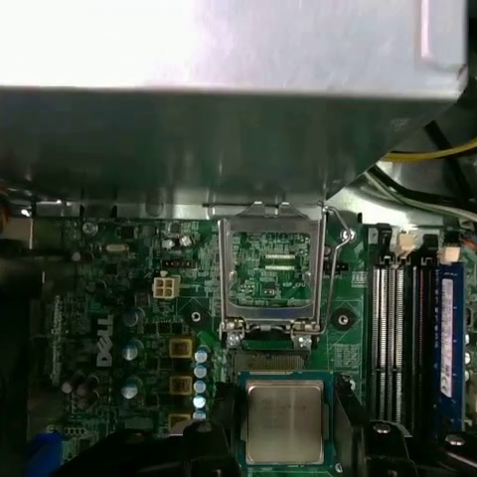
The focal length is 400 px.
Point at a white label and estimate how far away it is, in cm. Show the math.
Position in the image: (446, 283)
Opposite edges: (446, 394), (447, 279)
Apparent size = √((447 − 446)² + (394 − 279)²) = 115 px
Actual size ≈ 5.3 cm
Depth = focal length × actual size / apparent size = 400 × 5.3 / 115 = 18.4 cm
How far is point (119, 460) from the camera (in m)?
0.091
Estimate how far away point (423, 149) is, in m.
0.214
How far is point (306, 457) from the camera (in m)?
0.150
